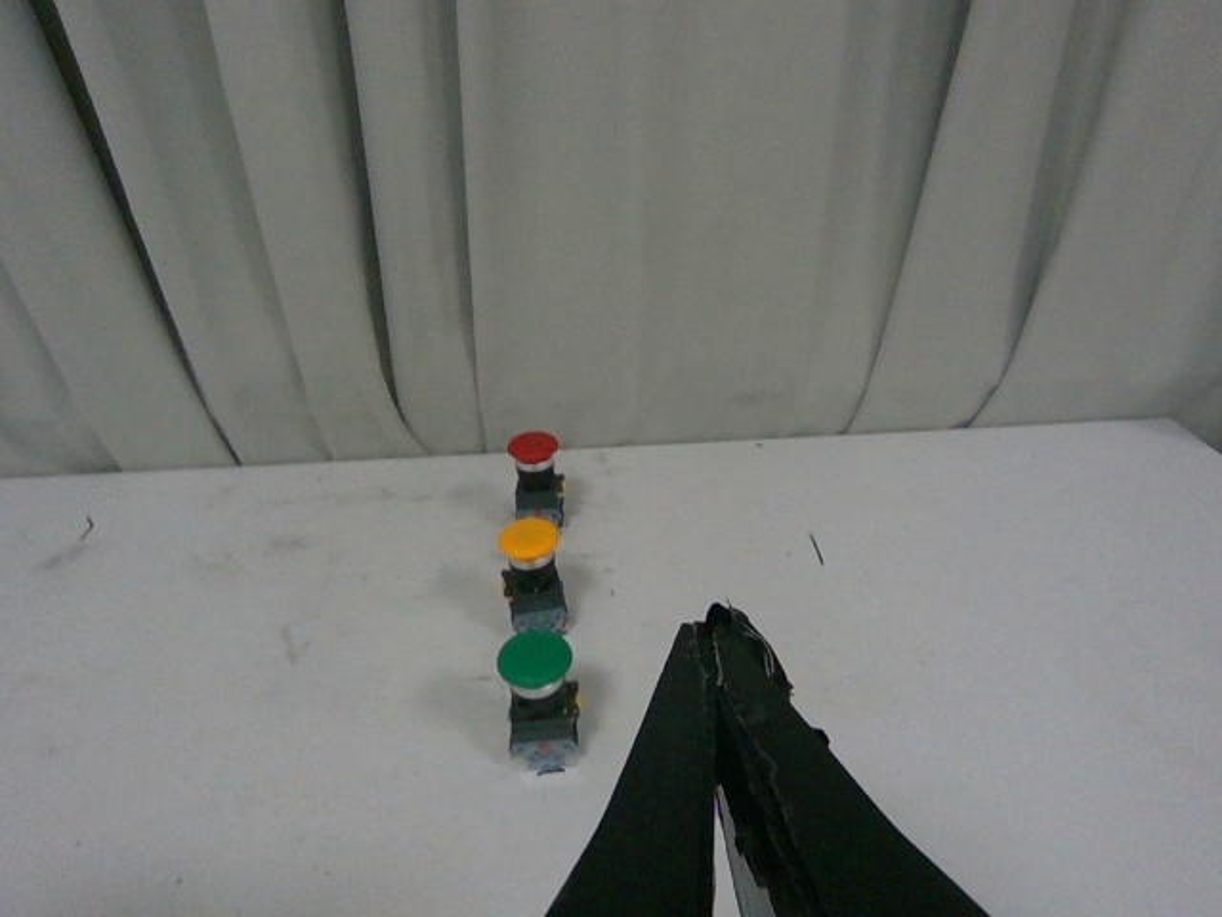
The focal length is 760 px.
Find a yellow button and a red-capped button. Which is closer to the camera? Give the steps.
Yellow button: pixel (527, 539), depth ~ 46.3 cm
Red-capped button: pixel (531, 447), depth ~ 55.7 cm
Comparison: 46.3 < 55.7
Answer: yellow button
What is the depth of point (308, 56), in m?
0.479
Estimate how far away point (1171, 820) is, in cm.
37.8
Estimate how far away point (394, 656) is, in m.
0.488
